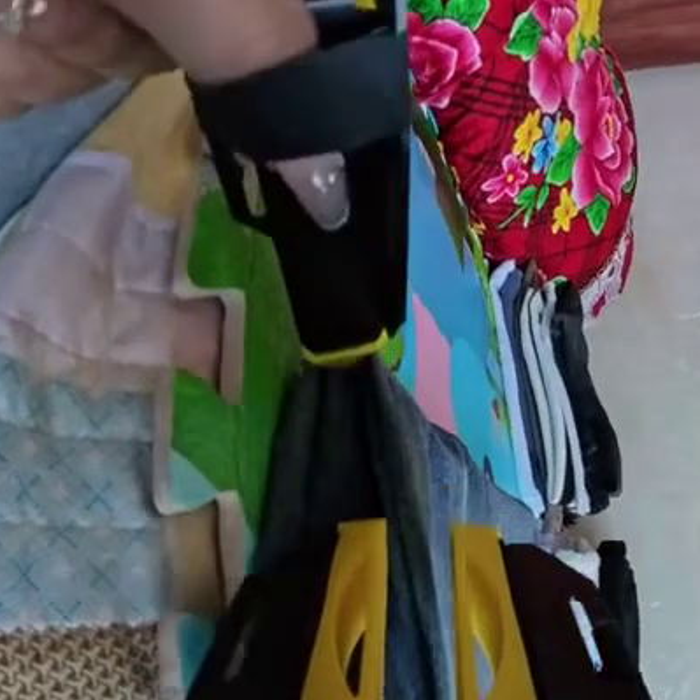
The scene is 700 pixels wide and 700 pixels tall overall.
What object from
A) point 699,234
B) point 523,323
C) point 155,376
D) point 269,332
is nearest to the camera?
point 155,376

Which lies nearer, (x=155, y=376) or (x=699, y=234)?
(x=155, y=376)

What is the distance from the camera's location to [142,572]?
5.78 inches

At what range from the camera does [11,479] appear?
0.14 m

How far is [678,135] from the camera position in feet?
4.30

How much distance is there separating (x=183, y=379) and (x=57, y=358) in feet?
0.15

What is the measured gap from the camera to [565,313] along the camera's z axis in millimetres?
771

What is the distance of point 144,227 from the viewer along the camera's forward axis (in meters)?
0.20

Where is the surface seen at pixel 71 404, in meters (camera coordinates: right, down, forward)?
(-0.099, 0.013, 0.164)

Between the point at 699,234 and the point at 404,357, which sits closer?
the point at 404,357

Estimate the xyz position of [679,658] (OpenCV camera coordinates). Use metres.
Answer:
(0.784, 0.665, 0.824)

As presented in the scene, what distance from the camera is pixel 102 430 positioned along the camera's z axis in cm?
16.6

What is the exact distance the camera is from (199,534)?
16.4cm

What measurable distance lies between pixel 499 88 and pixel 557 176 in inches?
10.84

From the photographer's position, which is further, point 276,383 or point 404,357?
point 404,357

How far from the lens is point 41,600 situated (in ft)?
0.41

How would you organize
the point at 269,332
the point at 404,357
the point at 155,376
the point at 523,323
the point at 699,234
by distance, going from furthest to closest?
the point at 699,234
the point at 523,323
the point at 404,357
the point at 269,332
the point at 155,376

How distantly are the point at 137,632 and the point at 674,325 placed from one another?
1.35 m

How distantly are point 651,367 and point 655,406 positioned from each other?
102 millimetres

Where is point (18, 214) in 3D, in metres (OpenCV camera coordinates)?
(-0.124, -0.060, 0.170)

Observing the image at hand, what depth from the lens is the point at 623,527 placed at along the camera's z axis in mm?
1012

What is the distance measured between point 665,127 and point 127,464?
68.63 inches

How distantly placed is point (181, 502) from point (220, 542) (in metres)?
0.02
